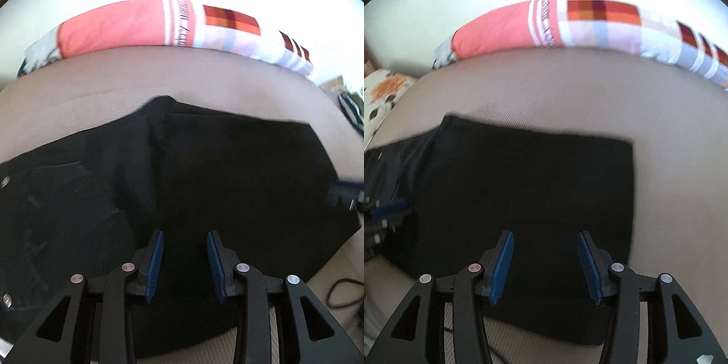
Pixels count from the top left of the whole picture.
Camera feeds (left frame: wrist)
The distance between the lens and the black pants near (211, 174) is 15.8 centimetres.
The distance between the lens and the bed near (211, 75) is 28.3 centimetres.
The distance between the lens and the surface at (90, 236) is 10.7 centimetres.
The distance between the lens and the surface at (233, 187) is 15.5 centimetres.
The distance between the lens and the surface at (117, 90) is 22.2 centimetres.
The distance between the lens and the surface at (90, 75) is 24.8 centimetres.
The surface at (166, 323) is at a depth of 9.0 centimetres.
The distance between the lens and the surface at (79, 143) is 14.8 centimetres.
